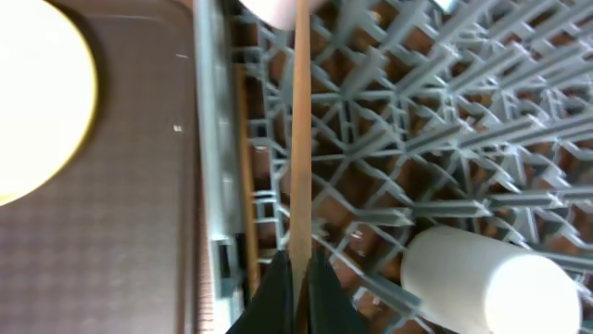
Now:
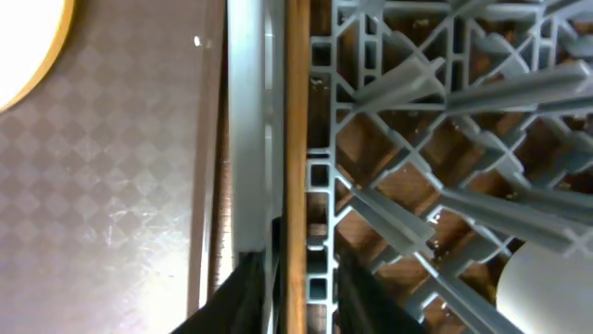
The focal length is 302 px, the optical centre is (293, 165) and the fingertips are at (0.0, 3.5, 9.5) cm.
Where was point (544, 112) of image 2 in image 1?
[409, 152]
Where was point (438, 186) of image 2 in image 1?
[352, 209]
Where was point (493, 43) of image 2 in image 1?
[367, 113]
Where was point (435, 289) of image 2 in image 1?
[362, 284]
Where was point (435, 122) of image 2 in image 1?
[341, 165]
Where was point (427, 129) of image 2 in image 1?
[337, 171]
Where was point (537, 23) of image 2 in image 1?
[392, 100]
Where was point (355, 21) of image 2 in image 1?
[281, 109]
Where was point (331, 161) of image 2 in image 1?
[275, 199]
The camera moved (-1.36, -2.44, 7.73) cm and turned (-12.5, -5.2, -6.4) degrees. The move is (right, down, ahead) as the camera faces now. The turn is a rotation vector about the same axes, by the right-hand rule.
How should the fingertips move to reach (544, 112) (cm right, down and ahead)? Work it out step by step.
Same point in image 1: (409, 152)
Lens distortion: small
Without the rotation = (409, 152) rotated by (12.5, 5.2, 6.4) degrees = (450, 98)
Shift in x = 450 - 544 = -94 px
Pixels from centre = 450 - 293 = 157 px
Depth = (focal length * move right - pixels from centre * move ahead) / shift = (302 * (-1.36) - 157 * 7.73) / (-94) = (-410.72 - 1213.61) / (-94) = -1624.33 / (-94) = 17.3 cm
Right of the camera: about 14.6 cm
Down from the camera: about -3.1 cm
From the fingertips = (right, down, depth) - fingertips = (14.6, -3.1, 17.3) - (0.0, 3.5, 9.5) = (14.6, -6.6, 7.8) cm
Between the fingers? no
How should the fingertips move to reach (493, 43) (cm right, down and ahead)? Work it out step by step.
Same point in image 1: (367, 113)
Lens distortion: small
Without the rotation = (367, 113) rotated by (12.5, 5.2, 6.4) degrees = (412, 50)
Shift in x = 412 - 493 = -81 px
Pixels from centre = 412 - 293 = 119 px
Depth = (focal length * move right - pixels from centre * move ahead) / shift = (302 * (-1.36) - 119 * 7.73) / (-81) = (-410.72 - 919.87) / (-81) = -1330.59 / (-81) = 16.4 cm
Right of the camera: about 11.0 cm
Down from the camera: about -6.7 cm
From the fingertips = (right, down, depth) - fingertips = (11.0, -6.7, 16.4) - (0.0, 3.5, 9.5) = (11.0, -10.2, 6.9) cm
Between the fingers? no
